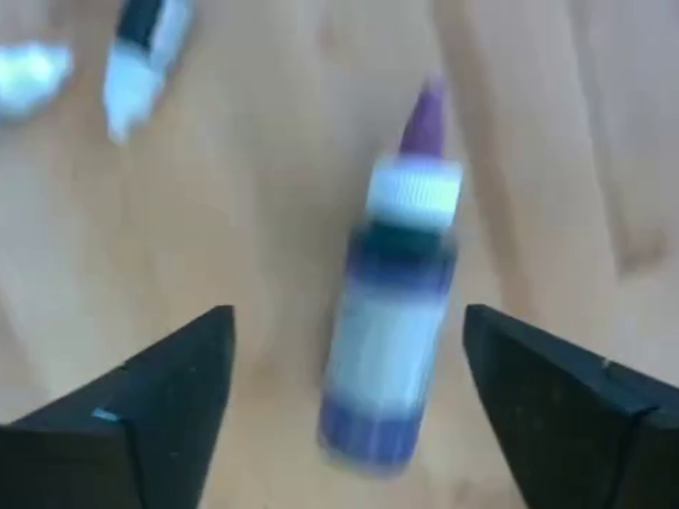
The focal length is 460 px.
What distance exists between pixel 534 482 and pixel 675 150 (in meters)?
0.14

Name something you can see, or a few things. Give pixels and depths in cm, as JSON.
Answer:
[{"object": "white cap", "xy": [415, 194], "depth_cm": 13.3}]

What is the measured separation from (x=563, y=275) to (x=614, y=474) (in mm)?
116

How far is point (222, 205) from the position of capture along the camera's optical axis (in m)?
0.16

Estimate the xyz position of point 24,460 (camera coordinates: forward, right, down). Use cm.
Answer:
(3.8, -2.7, 1.8)

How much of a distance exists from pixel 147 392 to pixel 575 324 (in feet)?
0.52

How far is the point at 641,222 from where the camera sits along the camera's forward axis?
0.544 ft

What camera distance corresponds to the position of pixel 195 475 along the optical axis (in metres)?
0.08

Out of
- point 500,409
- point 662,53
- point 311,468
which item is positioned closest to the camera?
point 500,409

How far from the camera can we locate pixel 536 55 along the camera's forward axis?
0.500 feet

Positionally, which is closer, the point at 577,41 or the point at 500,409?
the point at 500,409

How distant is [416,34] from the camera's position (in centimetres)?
15.0

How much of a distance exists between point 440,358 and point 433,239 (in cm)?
6.1

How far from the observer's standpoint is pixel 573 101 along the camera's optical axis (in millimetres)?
156

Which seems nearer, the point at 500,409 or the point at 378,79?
the point at 500,409

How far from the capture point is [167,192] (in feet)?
0.52

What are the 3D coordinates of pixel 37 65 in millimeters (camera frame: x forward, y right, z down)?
(136, -93, -58)

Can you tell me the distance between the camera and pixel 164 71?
0.476 ft
